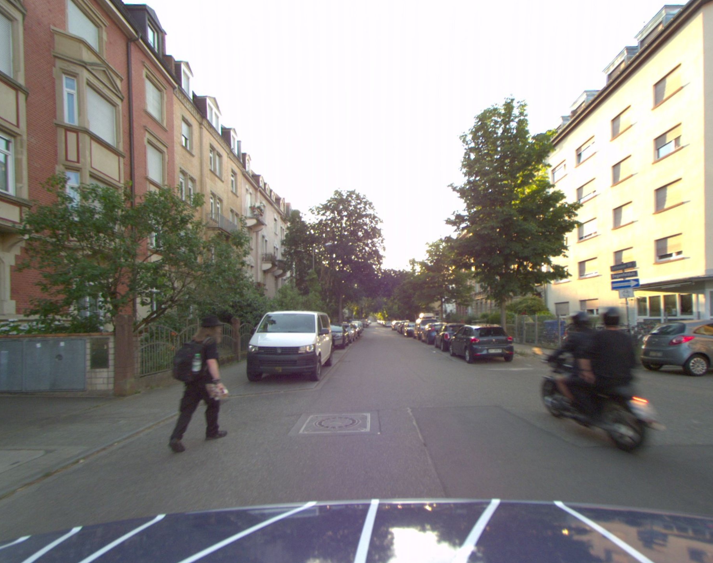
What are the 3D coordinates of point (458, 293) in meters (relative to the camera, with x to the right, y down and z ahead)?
(8.19, 0.97, 27.78)

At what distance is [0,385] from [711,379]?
17.0 metres

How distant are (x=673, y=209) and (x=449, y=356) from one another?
1424cm

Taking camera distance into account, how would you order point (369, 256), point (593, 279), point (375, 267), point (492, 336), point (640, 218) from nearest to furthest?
point (492, 336) → point (640, 218) → point (593, 279) → point (369, 256) → point (375, 267)

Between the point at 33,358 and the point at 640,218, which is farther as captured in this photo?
the point at 640,218

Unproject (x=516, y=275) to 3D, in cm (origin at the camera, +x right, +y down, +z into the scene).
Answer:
(731, -24, 1587)

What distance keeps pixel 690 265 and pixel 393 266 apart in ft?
71.5

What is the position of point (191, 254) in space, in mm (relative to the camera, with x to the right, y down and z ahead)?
(-4283, -663, 9825)

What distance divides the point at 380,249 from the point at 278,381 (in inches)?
1036

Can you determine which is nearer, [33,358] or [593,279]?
[33,358]

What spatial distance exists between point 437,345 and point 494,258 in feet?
25.3

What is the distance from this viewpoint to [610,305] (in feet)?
74.0

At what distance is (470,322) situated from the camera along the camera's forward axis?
34.6m

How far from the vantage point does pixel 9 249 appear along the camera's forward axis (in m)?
11.9

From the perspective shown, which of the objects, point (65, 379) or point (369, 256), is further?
point (369, 256)

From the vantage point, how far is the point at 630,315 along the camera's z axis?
20.5m

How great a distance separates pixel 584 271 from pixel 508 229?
16.2m

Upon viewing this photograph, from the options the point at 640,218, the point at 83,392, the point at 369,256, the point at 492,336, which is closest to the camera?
the point at 83,392

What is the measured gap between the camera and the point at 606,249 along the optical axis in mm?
23267

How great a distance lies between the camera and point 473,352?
41.4 feet

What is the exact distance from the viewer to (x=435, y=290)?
28.1 metres

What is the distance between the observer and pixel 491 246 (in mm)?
13461

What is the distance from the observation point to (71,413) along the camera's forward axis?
22.5 ft
